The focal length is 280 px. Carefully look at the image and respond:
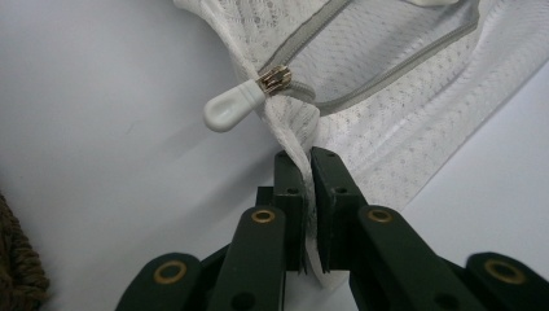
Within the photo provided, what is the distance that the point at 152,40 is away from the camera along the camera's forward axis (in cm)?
14.8

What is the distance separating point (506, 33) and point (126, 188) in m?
0.249

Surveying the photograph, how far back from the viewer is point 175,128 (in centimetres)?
12.4

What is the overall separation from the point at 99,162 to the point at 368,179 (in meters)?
0.113

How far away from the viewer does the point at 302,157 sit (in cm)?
9.5

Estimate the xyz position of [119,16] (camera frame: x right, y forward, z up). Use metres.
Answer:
(-0.086, 0.155, 0.078)

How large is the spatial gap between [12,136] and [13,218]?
3.8 centimetres

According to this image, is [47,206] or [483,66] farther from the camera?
[483,66]

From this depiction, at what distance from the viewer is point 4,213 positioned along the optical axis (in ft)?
0.314

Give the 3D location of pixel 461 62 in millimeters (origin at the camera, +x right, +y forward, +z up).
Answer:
(115, 172, 57)

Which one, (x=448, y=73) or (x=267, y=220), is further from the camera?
(x=448, y=73)

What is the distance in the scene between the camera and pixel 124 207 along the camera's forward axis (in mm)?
105

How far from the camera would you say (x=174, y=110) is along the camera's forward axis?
12.8 centimetres

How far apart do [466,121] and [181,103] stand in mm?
157

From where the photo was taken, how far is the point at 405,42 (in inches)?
6.78

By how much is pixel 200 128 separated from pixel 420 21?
158 mm

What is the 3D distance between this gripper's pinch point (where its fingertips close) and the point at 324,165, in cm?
2.1

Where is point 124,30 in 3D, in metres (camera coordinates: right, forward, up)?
(-0.081, 0.150, 0.067)

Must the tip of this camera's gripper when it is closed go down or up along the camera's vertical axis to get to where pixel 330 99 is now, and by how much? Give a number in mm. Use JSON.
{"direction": "up", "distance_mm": 31}

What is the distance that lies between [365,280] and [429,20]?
0.184 meters

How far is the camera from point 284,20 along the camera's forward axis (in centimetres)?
14.1

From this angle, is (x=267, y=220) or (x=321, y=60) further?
(x=321, y=60)

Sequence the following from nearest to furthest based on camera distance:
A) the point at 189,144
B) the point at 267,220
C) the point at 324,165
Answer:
the point at 267,220 < the point at 324,165 < the point at 189,144

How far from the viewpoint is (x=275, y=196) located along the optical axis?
0.248 feet

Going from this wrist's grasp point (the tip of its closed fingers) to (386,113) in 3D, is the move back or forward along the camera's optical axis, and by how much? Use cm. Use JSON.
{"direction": "forward", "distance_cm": 3.2}

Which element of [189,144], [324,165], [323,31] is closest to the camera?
[324,165]

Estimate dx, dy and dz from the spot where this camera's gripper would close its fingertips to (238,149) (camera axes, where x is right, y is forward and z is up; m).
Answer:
(-0.026, 0.013, 0.005)
